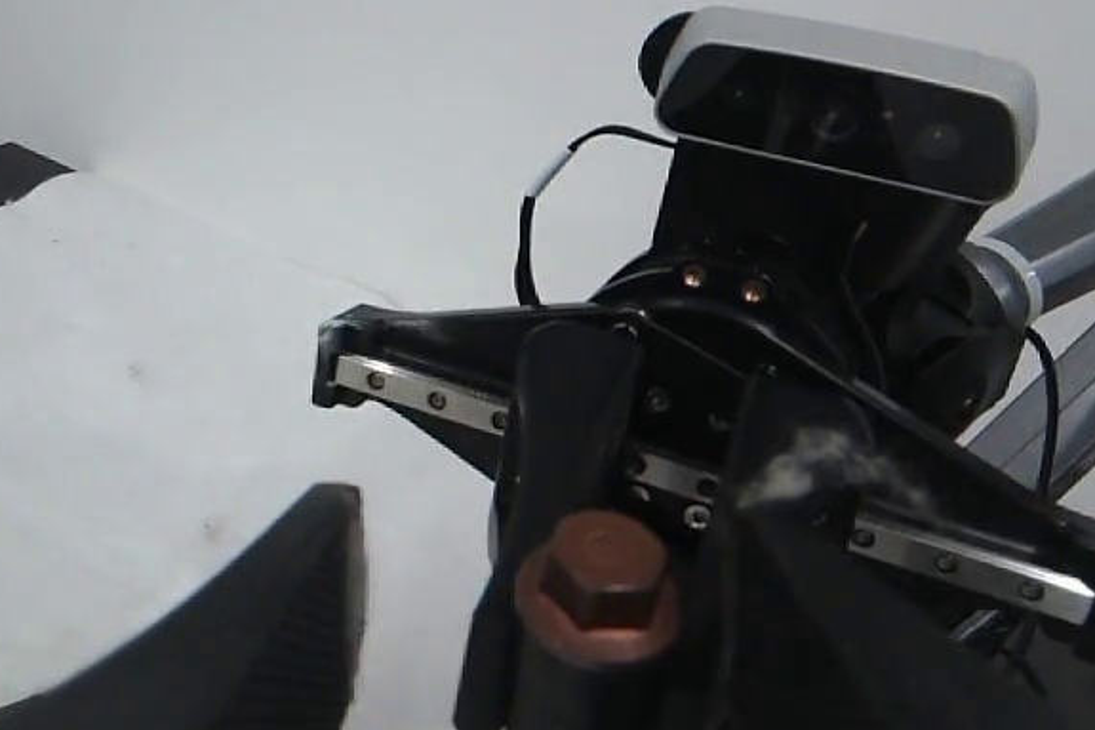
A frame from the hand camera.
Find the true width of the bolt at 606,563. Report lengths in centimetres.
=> 1.4 centimetres wide.
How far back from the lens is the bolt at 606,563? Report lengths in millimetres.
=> About 111 millimetres from the camera.
